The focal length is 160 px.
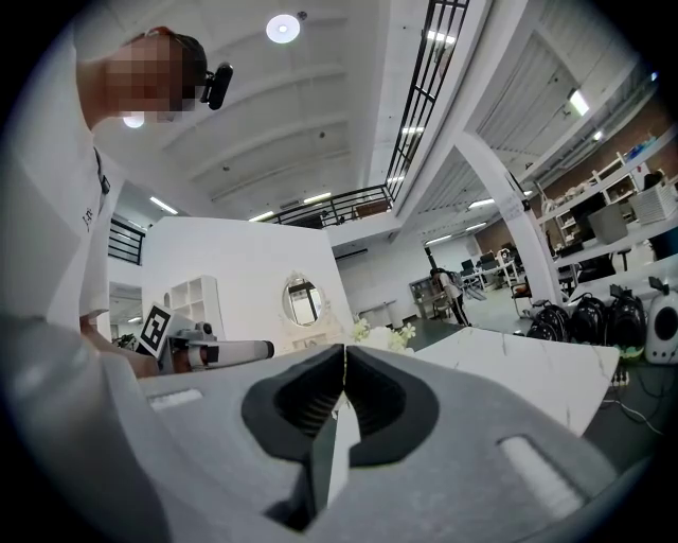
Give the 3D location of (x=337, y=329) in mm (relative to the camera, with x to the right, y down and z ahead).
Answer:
(-60, 706, 1799)

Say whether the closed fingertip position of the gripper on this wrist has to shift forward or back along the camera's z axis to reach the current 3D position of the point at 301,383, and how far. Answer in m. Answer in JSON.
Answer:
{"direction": "back", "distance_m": 0.030}

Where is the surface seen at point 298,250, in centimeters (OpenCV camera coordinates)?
(-59.0, -23.7, 208.7)

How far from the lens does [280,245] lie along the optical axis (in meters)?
2.11

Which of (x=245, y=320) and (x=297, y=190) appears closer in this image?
(x=245, y=320)

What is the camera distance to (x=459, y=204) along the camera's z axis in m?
3.75

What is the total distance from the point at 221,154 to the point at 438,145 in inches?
237.19

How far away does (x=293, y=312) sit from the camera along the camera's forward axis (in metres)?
1.92

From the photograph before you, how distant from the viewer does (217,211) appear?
5.65 m

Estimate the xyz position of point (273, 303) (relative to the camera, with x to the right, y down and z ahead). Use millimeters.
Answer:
(-881, 452, 1944)

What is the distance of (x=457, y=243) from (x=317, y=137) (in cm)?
697.4

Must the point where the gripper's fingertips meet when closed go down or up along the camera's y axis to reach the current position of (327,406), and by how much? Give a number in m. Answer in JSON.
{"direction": "down", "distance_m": 0.035}

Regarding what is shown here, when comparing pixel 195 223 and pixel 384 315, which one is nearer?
pixel 195 223

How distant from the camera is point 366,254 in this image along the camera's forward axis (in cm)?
498.9

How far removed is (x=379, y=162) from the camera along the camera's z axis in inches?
240.19

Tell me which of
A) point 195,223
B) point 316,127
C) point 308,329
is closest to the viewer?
point 308,329

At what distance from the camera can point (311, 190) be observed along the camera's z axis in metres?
6.92

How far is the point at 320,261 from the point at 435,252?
18.962 ft

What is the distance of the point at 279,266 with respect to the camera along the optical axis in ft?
6.71

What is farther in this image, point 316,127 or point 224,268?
point 316,127

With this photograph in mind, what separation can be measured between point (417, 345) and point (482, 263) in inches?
175.49

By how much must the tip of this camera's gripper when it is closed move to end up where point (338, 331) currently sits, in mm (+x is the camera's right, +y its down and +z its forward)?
(-40, 674, 1679)

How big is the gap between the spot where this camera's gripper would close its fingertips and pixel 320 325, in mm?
1841

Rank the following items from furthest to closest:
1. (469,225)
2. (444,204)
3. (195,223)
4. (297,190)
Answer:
(297,190), (469,225), (444,204), (195,223)

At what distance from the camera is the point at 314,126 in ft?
13.69

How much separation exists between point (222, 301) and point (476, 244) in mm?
8973

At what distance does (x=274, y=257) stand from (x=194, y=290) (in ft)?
4.21
